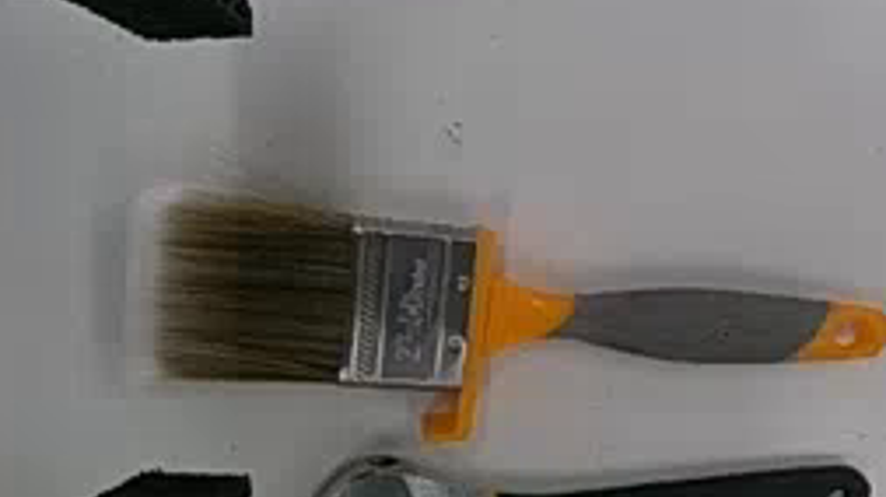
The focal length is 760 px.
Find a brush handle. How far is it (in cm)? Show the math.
Pixel: (674, 323)
Opposite edges: (723, 361), (727, 291)
Span in pixels = sqrt((727 - 723)^2 + (361 - 291)^2) = 70 px
Actual span ≈ 2.2 cm
Distance = focal length * actual span / span in pixels = 760 * 2.2 / 70 = 23.9 cm
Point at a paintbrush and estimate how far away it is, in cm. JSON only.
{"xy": [306, 295], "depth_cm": 20.9}
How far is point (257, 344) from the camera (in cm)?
21.0
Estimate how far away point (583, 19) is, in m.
0.224
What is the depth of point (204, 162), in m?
0.212
